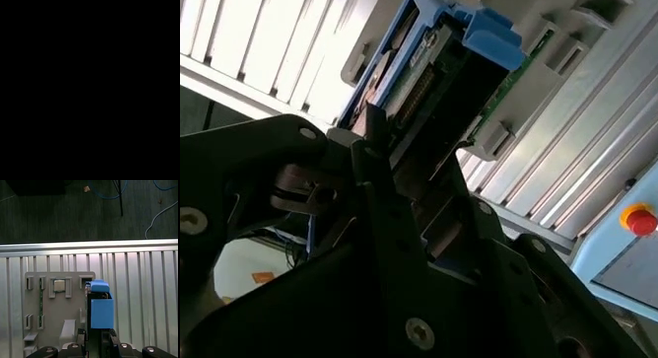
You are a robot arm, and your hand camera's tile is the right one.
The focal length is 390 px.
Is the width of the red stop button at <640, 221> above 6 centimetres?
no
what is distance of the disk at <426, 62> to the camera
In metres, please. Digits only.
0.140
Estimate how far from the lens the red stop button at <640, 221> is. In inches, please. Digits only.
17.1
